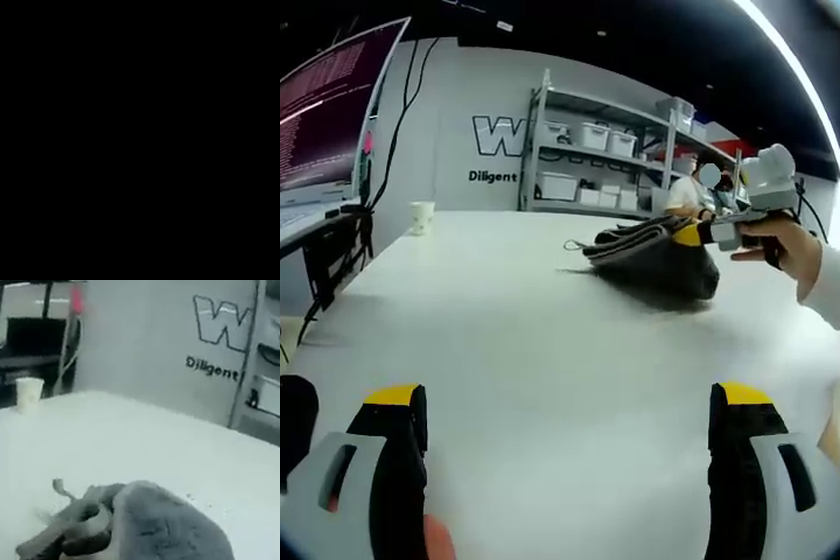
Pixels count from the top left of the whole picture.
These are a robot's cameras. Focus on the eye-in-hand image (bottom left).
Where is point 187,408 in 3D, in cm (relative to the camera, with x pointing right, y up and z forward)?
(48.8, 12.4, 264.3)

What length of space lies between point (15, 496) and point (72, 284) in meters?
3.416

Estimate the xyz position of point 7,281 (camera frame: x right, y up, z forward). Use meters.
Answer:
(-1.907, 2.281, 3.309)

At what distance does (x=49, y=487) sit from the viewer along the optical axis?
1.115 ft

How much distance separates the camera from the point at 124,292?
98.06 inches

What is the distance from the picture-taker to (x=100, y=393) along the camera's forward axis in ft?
3.298

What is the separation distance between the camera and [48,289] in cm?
315.3

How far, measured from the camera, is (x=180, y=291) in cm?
239.8

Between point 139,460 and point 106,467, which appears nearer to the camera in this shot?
point 106,467

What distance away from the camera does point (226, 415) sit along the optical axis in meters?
2.532

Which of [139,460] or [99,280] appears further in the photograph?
[99,280]

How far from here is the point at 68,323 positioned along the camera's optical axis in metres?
2.440

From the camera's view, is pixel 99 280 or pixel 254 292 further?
pixel 99 280

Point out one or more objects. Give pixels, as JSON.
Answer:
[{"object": "towel", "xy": [175, 544]}]

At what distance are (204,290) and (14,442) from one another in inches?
98.05

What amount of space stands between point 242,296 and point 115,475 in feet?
8.186

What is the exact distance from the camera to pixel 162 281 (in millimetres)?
2410

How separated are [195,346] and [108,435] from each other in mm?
2141
